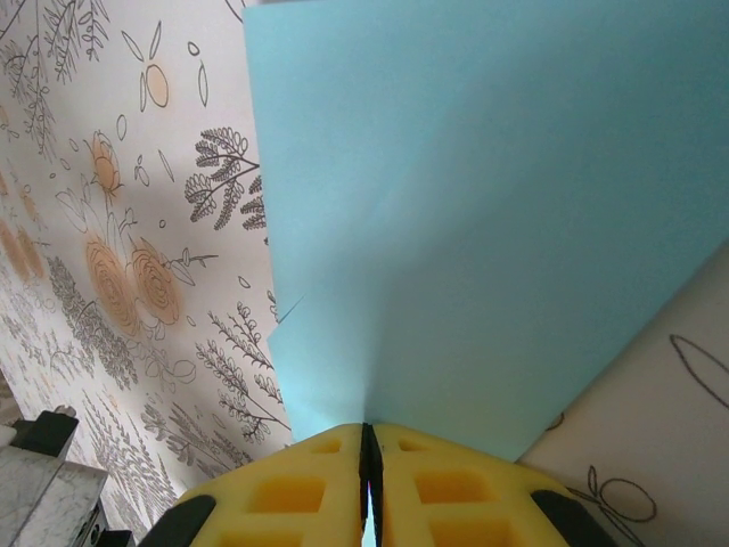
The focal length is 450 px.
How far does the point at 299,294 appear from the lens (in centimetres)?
9.4

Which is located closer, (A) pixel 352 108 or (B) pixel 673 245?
(B) pixel 673 245

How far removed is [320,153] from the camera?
0.251 ft

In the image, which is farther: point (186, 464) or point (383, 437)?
point (186, 464)

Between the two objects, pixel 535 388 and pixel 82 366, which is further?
pixel 82 366

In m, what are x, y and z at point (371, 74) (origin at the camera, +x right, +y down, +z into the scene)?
(0.001, -0.029, 0.065)

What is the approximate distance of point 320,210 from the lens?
0.266 feet

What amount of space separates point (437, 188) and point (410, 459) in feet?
0.14

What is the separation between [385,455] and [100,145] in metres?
0.12

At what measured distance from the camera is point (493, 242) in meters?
0.06

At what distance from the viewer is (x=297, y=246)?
0.09 m

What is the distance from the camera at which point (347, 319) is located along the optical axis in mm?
87

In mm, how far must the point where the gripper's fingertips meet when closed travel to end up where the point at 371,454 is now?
13

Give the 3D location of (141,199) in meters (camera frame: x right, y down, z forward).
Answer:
(-0.064, -0.021, 0.126)

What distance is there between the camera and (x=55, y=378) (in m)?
0.32

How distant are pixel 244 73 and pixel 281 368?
65 millimetres

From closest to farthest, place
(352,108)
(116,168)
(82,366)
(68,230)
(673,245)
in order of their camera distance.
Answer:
(673,245)
(352,108)
(116,168)
(68,230)
(82,366)

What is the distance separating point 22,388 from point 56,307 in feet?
1.05

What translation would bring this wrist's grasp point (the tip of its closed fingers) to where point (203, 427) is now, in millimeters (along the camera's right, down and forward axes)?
(-60, 20, 64)

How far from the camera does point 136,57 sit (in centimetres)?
10.2

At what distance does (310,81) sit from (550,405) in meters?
0.06

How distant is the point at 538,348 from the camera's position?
62mm

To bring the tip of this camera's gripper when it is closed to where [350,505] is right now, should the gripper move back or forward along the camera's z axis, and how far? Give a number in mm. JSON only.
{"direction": "back", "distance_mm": 33}

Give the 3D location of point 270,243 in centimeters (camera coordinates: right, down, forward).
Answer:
(-2.0, -0.6, 9.4)

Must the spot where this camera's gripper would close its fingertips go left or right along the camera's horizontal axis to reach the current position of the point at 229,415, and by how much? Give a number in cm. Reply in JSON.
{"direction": "left", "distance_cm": 4.4}

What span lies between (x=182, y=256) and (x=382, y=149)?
76 mm

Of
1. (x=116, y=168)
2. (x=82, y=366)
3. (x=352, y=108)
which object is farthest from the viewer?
(x=82, y=366)
